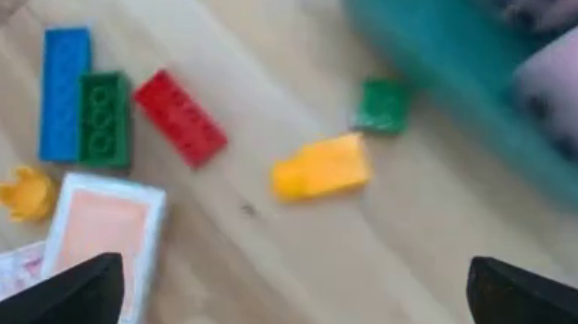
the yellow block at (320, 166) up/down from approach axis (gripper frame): down by 0.033 meters
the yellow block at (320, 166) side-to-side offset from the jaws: right by 0.030 meters
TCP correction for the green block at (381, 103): right by 0.070 meters / up by 0.000 meters
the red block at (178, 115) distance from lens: 0.322 meters
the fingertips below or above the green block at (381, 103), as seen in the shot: below
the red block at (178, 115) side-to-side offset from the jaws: left by 0.060 meters
